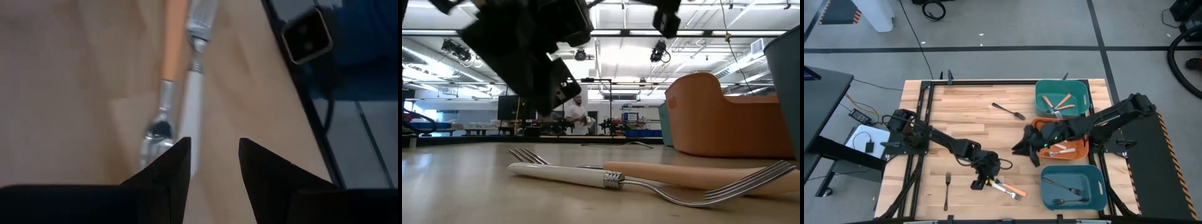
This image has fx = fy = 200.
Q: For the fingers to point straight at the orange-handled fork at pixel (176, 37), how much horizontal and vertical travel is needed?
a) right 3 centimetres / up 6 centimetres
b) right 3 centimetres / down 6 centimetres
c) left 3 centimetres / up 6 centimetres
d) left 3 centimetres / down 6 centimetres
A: c
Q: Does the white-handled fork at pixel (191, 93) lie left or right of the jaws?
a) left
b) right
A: a
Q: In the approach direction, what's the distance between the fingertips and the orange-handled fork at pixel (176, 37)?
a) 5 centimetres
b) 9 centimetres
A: b
